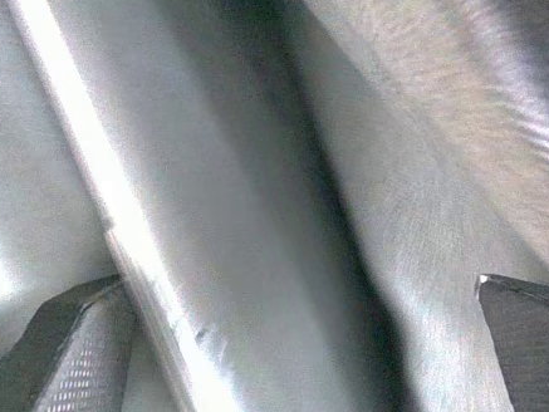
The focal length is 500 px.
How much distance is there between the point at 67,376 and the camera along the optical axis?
0.07 m

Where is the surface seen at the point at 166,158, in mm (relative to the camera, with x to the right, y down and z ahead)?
(-22, -9, 101)

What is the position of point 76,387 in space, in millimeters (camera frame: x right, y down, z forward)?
(-29, 26, 68)

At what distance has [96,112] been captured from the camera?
8.9 cm

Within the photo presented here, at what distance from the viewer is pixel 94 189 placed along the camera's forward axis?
9.1 centimetres

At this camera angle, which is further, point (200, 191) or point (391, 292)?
point (391, 292)

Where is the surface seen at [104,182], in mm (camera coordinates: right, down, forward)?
(-31, -4, 90)

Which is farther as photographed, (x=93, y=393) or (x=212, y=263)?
(x=212, y=263)

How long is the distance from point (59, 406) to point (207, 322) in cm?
3.5

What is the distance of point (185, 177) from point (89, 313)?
3.8cm

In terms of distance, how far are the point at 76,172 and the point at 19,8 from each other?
30mm

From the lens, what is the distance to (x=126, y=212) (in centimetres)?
9.0

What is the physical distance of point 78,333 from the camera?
71 millimetres

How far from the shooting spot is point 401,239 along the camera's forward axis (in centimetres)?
14.0

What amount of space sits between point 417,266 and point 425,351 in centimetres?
2.8

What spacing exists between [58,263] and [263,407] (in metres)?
0.05

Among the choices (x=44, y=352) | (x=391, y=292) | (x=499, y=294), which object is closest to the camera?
(x=44, y=352)

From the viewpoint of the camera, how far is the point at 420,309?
14.1cm

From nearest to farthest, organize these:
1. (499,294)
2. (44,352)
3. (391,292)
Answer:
(44,352), (499,294), (391,292)

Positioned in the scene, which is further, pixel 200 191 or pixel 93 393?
pixel 200 191

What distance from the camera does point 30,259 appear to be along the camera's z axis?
0.08 meters

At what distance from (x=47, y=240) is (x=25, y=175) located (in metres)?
0.01

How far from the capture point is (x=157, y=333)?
0.09 m
